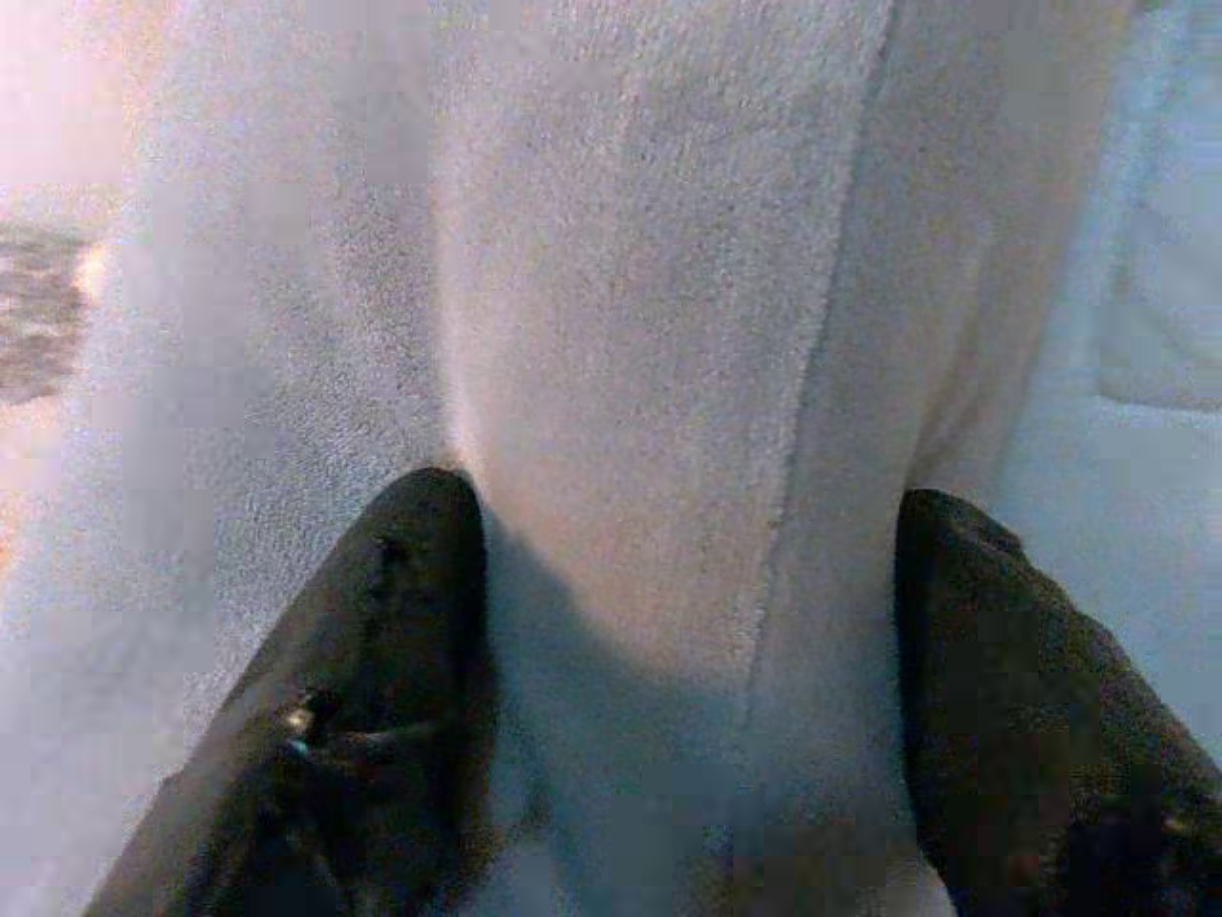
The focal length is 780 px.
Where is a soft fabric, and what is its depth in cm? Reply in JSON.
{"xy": [694, 272], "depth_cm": 6.9}
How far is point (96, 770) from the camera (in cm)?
9.4
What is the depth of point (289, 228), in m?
0.10
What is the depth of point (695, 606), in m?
0.07
